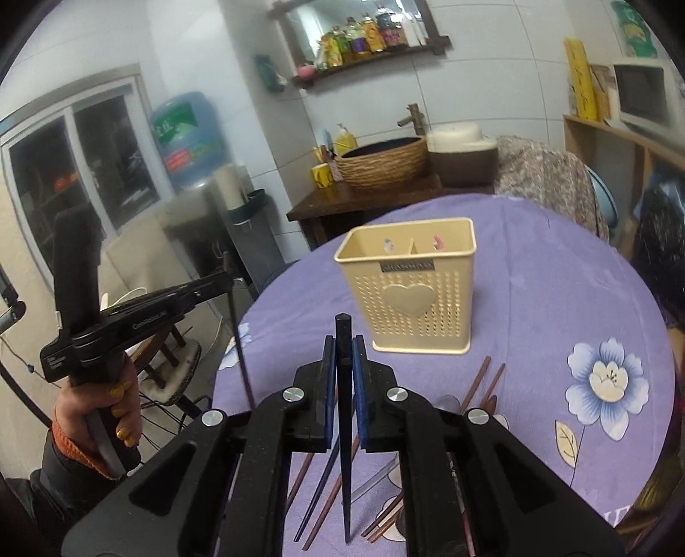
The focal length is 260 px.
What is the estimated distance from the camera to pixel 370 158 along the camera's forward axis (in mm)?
825

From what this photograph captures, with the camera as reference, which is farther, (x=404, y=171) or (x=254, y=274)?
(x=254, y=274)

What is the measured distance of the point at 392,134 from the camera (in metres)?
1.124

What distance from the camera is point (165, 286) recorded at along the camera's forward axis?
0.992 metres

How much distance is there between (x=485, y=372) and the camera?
26.8cm

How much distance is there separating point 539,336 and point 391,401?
321 millimetres

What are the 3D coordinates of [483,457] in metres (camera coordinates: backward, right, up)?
(-0.045, 0.034, -0.043)

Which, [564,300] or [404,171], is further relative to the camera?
[404,171]

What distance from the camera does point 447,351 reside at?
0.311 m

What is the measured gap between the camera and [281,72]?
0.956 meters

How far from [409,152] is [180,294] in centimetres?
85.3

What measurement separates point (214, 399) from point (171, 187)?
109.6 cm

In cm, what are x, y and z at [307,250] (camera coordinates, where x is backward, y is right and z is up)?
(-121.3, -16.6, 12.4)

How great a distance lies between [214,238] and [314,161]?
24.92 inches

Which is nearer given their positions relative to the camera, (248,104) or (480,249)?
(480,249)

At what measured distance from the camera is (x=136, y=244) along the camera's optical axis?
0.866 m

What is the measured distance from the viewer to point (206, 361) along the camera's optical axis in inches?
44.89

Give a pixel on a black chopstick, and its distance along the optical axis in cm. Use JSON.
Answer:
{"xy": [341, 342], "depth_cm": 11.2}
